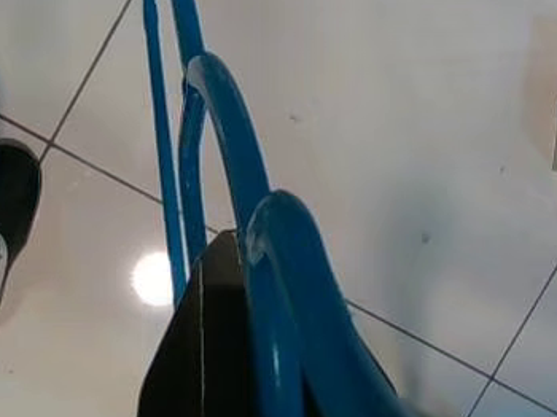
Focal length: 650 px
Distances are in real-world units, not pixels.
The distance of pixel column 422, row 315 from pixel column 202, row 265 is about 730 millimeters.
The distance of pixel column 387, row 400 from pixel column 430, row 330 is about 755 millimeters.
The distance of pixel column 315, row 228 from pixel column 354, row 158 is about 645 millimeters.
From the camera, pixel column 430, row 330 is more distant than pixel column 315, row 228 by 717 millimeters.
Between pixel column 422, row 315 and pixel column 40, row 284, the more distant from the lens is pixel column 422, row 315.
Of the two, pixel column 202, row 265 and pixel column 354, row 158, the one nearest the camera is pixel column 202, row 265.
